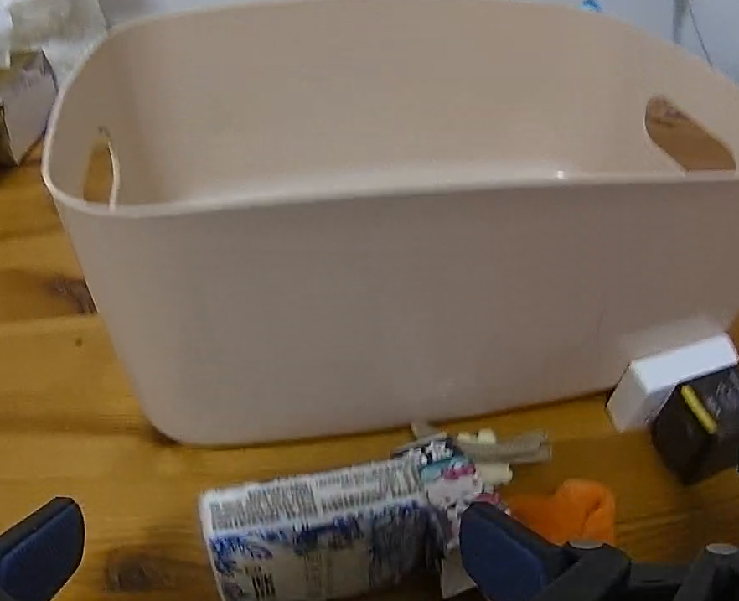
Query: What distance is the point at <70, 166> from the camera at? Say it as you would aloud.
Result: One hundred eighty-nine millimetres
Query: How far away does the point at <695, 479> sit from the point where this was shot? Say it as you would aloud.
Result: Two hundred twenty-six millimetres
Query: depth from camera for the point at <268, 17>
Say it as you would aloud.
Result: Three hundred millimetres
